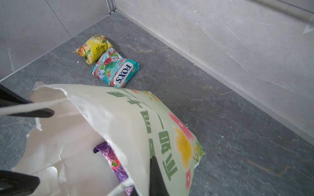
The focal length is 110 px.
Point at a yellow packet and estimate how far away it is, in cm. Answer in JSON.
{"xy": [94, 48], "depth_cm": 41.7}
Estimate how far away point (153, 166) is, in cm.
7.0
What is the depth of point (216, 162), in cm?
30.4
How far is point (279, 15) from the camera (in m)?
0.233
